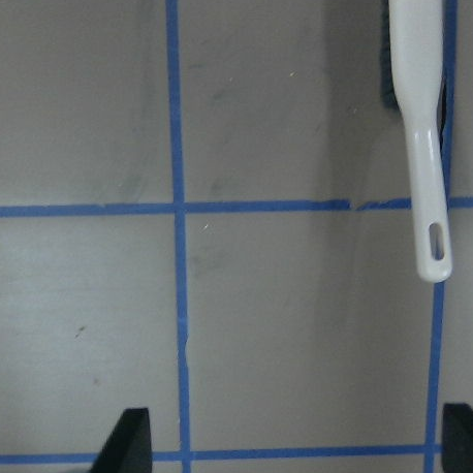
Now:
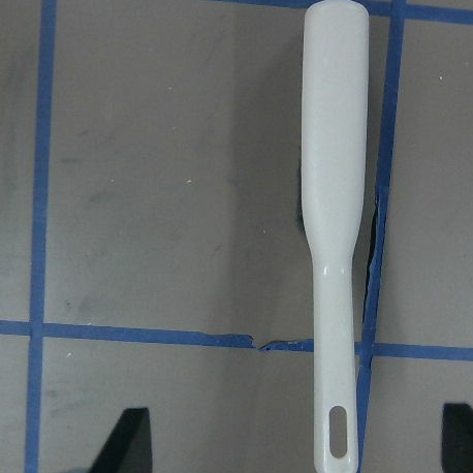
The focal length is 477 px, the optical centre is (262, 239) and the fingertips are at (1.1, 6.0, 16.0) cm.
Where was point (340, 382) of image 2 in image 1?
[435, 206]
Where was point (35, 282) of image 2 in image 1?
[175, 169]
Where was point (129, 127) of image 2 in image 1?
[241, 33]
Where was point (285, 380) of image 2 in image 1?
[378, 233]
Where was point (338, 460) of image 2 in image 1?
[437, 262]
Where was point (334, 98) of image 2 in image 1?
out of view
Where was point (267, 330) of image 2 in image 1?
[362, 194]
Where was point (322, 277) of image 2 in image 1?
[413, 131]
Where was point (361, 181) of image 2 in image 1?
[440, 51]
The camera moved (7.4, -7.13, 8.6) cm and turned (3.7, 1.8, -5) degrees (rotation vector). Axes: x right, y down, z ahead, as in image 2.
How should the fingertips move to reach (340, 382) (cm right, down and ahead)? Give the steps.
In image 1: (435, 206)
Lens distortion: small
Corrected for the turn = (435, 206) rotated by (-3.7, -1.8, 5) degrees = (419, 251)
Disparity in y = 251 - 382 = -131 px
Pixels from centre = 251 - 239 = 12 px
Depth = (focal length * move down - pixels from centre * move ahead) / disparity = (477 * (-7.13) - 12 * 8.6) / (-131) = (-3401.01 - 103.2) / (-131) = -3504.21 / (-131) = 26.7 cm
Right of the camera = (x - centre x) * depth / focal length = (340 - 262) * 26.7 / 477 = 4.4 cm
Down from the camera = (y - centre y) * depth / focal length = (382 - 239) * 26.7 / 477 = 8.0 cm
From the fingertips = (right, down, depth) - fingertips = (4.4, 8.0, 26.7) - (1.1, 6.0, 16.0) = (3.3, 2.0, 10.7) cm
Between the fingers? no
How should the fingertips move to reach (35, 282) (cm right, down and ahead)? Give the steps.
In image 1: (175, 169)
Lens distortion: small
Corrected for the turn = (175, 169) rotated by (-3.7, -1.8, 5) degrees = (165, 192)
Disparity in x = 165 - 35 = 130 px
Pixels from centre = 165 - 262 = -97 px
Depth = (focal length * move right - pixels from centre * move ahead) / disparity = (477 * 7.4 - (-97) * 8.6) / 130 = (3529.8 - (-834.2)) / 130 = 4364 / 130 = 33.6 cm
Right of the camera = (x - centre x) * depth / focal length = (35 - 262) * 33.6 / 477 = -16.0 cm
Down from the camera = (y - centre y) * depth / focal length = (282 - 239) * 33.6 / 477 = 3.0 cm
From the fingertips = (right, down, depth) - fingertips = (-16.0, 3.0, 33.6) - (1.1, 6.0, 16.0) = (-17.1, -3.0, 17.6) cm
Between the fingers? no
